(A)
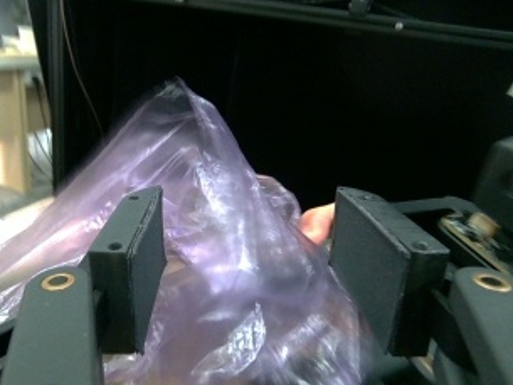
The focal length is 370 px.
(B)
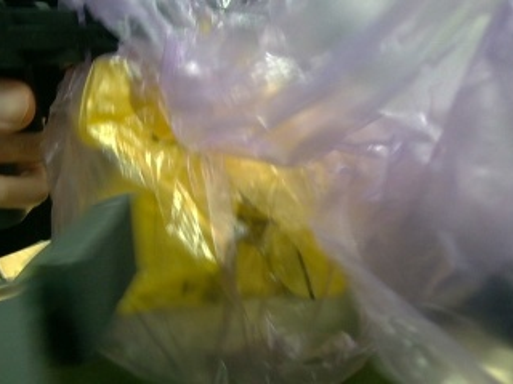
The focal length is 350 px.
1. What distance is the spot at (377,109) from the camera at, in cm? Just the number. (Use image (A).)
113.2
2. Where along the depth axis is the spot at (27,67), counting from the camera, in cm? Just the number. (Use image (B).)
13.4
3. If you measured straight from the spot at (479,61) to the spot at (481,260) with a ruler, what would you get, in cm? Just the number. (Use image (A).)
105.4
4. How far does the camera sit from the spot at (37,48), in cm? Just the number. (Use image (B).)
13.0
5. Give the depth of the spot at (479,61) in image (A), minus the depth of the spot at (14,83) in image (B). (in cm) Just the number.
87.5
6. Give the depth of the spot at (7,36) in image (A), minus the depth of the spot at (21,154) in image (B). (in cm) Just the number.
159.7
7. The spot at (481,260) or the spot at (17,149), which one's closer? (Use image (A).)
spot at (481,260)
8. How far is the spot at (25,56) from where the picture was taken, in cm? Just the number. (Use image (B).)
13.1
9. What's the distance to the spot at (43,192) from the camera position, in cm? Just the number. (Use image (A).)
185.4
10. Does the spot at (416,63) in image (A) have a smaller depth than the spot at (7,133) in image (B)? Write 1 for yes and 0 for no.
0
